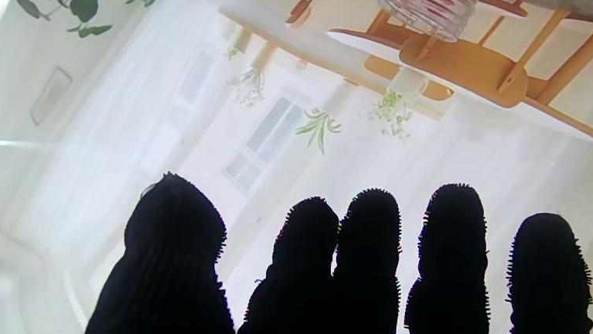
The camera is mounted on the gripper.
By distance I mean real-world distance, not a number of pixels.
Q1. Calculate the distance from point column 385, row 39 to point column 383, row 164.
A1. 18.8 cm

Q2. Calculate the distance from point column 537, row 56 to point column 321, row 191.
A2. 29.6 cm

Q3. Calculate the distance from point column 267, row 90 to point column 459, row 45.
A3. 31.1 cm

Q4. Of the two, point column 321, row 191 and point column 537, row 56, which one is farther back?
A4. It would be point column 321, row 191.

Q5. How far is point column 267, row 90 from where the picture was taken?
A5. Roughly 71.1 cm.

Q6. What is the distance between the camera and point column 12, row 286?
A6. I'd say 93.6 cm.

